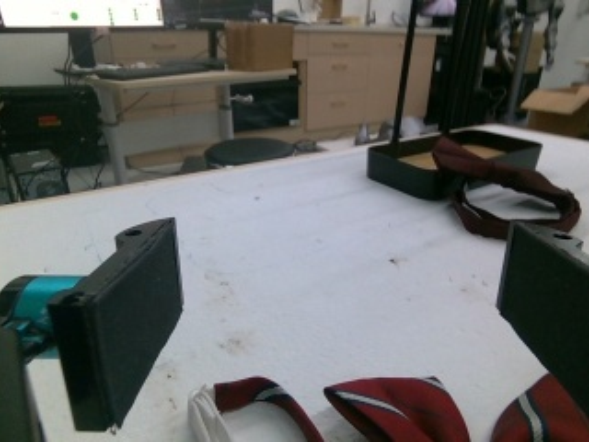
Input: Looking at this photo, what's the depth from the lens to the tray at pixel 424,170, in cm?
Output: 36.6 cm.
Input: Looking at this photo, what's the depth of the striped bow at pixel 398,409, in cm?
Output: 14.8 cm.
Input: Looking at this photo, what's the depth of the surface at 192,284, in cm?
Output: 24.8 cm.
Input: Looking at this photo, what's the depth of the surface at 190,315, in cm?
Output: 22.1 cm.
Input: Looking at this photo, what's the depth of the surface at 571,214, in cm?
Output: 32.0 cm.
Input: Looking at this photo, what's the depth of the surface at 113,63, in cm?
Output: 219.5 cm.
